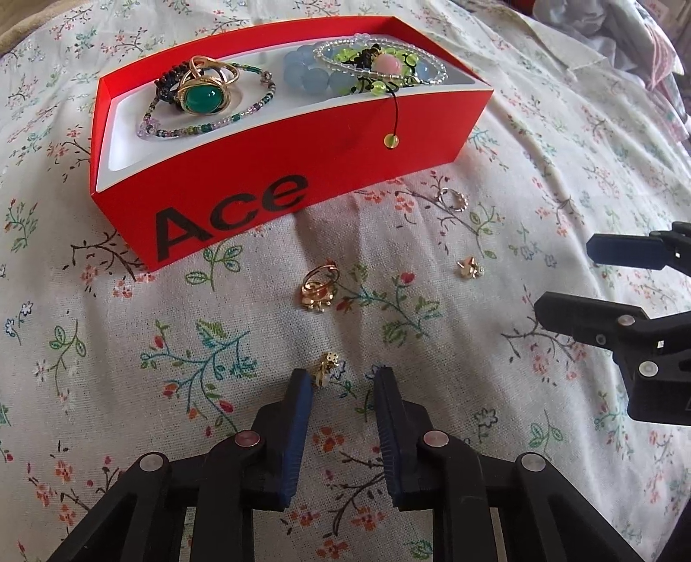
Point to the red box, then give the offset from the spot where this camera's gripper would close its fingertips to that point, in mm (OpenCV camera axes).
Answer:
(267,173), offset (-30, -79, -19)

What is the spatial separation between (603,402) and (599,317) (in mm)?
69

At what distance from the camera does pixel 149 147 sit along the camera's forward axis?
0.312 ft

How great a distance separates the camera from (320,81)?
0.115 meters

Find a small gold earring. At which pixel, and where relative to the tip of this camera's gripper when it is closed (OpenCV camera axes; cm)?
(328, 368), offset (-0.7, -0.5, -1.0)

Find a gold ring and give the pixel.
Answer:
(317, 288)

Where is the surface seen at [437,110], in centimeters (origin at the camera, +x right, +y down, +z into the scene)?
(4.0, -8.0, 12.1)

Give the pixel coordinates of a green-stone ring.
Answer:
[202,97]

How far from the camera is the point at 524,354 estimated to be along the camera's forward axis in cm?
12.8

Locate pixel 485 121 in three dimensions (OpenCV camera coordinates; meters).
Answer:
(0.107, -0.131, 0.204)

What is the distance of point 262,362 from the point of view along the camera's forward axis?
11.6cm

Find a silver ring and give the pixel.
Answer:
[453, 200]

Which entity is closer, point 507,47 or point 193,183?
point 193,183

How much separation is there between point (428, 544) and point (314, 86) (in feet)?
0.639

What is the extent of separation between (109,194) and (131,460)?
0.317 ft

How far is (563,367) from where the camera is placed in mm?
128

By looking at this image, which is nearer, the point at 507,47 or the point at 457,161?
the point at 457,161

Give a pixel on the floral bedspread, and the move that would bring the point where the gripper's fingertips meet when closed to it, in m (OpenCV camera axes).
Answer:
(215, 324), offset (-0.051, -0.021, -0.013)

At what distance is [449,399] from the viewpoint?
0.117 meters

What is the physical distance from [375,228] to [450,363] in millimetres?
68

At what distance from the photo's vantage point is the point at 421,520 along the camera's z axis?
0.099m

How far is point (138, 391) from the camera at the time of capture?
10.1cm

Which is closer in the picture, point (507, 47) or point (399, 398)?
point (399, 398)
